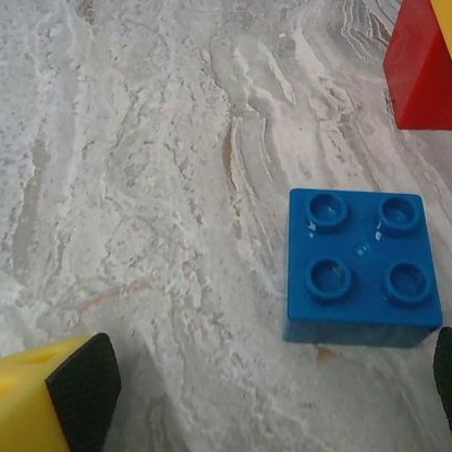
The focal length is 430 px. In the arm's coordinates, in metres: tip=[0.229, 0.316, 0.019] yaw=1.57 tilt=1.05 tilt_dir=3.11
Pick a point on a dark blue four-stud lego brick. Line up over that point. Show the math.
Dark blue four-stud lego brick: pixel (359, 264)
Going straight down, the gripper lands at: (272, 358)
Offset right in the picture: about 0.018 m
Offset up in the picture: about 0.015 m
Picture right, in the arm's axes = (cos(yaw), sin(yaw)) = (cos(1.57), sin(1.57)) = (0.001, 1.000)
Picture up, in the arm's axes = (-sin(yaw), cos(yaw)) = (-1.000, 0.001)
Move = offset right * picture right + offset up * picture up = 0.018 * (0.001, 1.000) + 0.015 * (-1.000, 0.001) = (-0.015, 0.018) m
New position = tip + move = (0.229, 0.316) + (-0.015, 0.018) = (0.214, 0.334) m
Distance to move = sqrt((-0.015)^2 + 0.018^2) = 0.023 m
Lined up already (within 0.02 m)? 0.023 >= 0.02, so no
